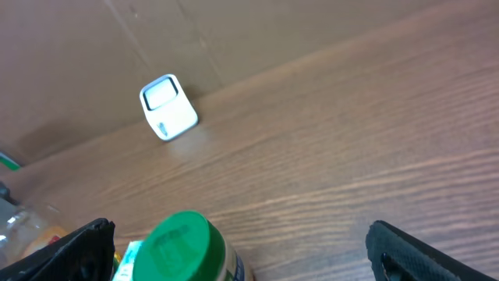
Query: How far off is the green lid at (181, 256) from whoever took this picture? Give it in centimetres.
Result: 17.7 centimeters
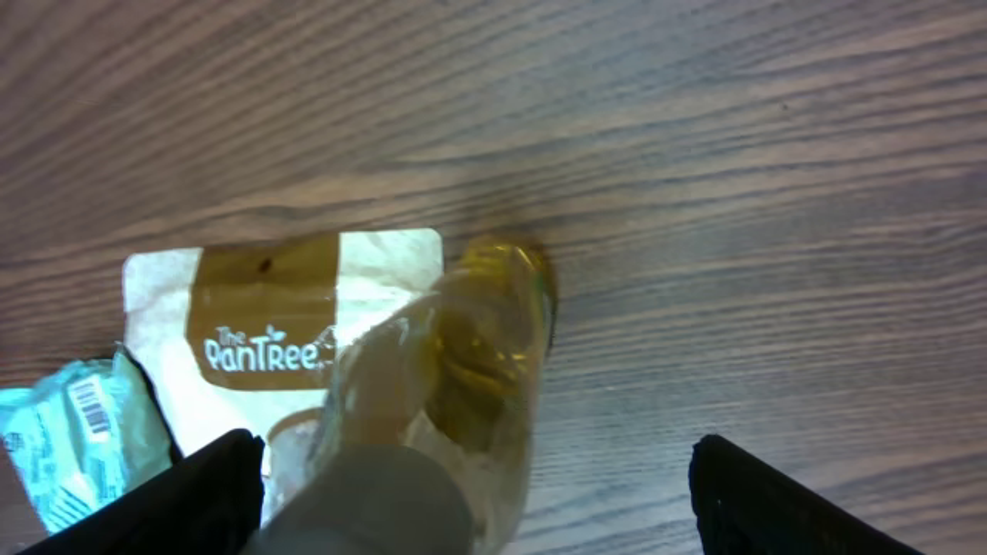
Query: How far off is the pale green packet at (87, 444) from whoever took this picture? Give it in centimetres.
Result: 22.8 centimeters
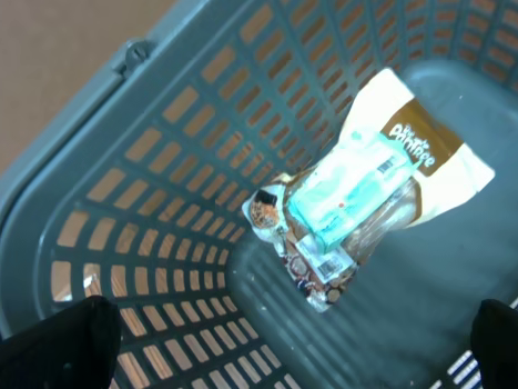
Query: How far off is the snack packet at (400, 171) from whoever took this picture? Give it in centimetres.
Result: 32.9 centimeters
